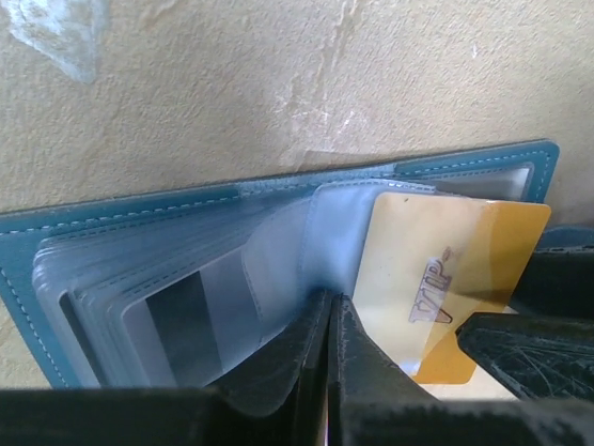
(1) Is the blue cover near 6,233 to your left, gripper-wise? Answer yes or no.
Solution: yes
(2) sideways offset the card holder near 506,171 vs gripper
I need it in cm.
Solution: 6 centimetres to the right
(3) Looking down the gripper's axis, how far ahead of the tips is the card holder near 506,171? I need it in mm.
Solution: 29 millimetres
